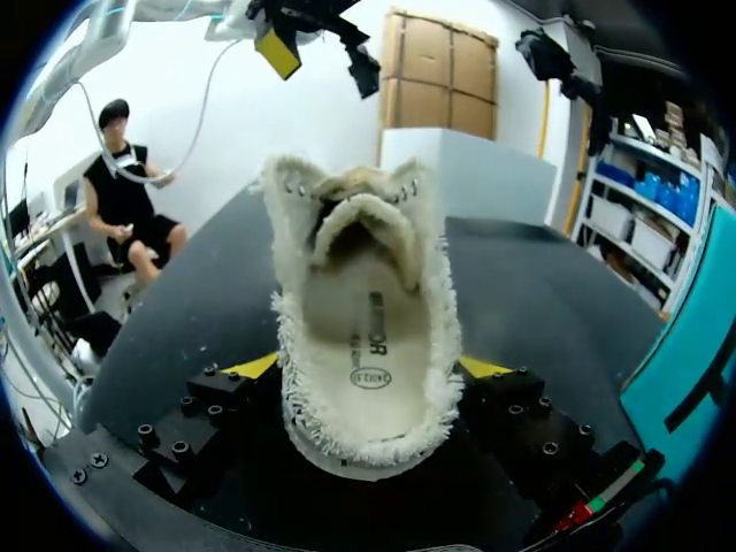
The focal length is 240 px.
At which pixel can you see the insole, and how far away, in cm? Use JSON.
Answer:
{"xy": [369, 346], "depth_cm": 11.2}

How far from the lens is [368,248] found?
0.521 feet

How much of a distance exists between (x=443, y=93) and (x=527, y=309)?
154.2 cm

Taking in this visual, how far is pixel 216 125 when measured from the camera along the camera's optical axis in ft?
3.61

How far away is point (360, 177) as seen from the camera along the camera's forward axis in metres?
0.17

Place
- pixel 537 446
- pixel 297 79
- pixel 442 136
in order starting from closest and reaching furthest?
pixel 537 446 < pixel 442 136 < pixel 297 79

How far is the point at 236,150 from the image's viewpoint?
1.23 metres

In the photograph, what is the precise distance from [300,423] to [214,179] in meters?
1.71

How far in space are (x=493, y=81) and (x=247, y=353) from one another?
6.437ft

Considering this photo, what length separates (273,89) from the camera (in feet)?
3.49

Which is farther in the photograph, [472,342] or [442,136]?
[442,136]

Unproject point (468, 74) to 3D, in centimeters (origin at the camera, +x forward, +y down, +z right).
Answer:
(110.2, -130.0, 65.6)

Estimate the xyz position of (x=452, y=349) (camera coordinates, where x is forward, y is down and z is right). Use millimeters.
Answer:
(86, 29, 32)

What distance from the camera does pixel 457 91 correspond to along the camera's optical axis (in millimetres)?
1164

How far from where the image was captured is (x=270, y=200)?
0.10 m

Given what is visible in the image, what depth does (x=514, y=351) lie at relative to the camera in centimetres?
13.9

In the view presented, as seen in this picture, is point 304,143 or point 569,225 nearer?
point 304,143

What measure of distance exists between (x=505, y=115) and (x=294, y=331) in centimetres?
195.5

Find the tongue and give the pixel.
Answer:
(359,219)
